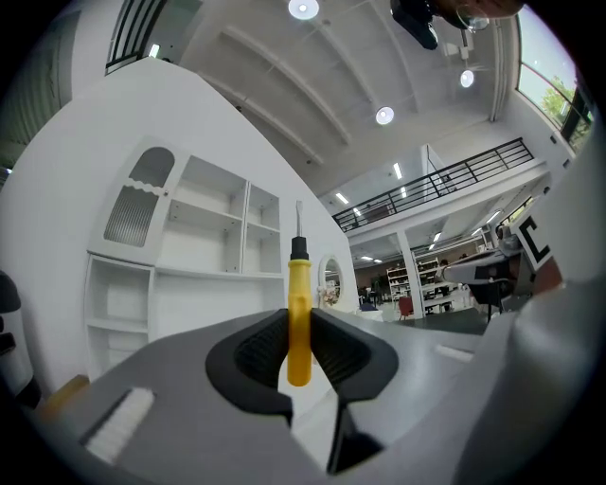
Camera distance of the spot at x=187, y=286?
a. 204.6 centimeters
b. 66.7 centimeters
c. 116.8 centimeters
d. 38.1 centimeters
b
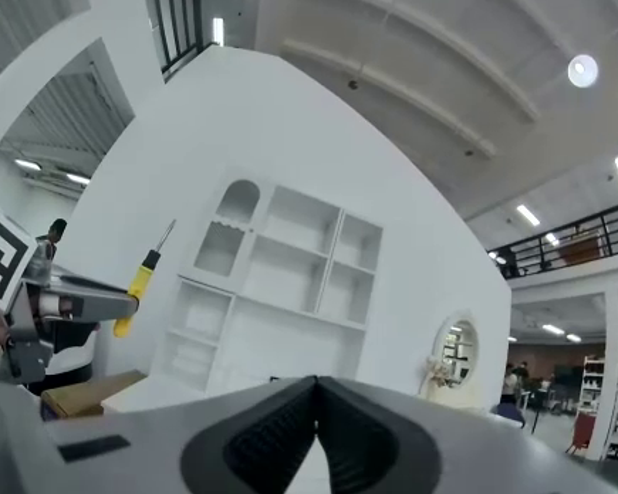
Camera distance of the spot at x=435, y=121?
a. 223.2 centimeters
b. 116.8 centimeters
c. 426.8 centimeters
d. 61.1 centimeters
c
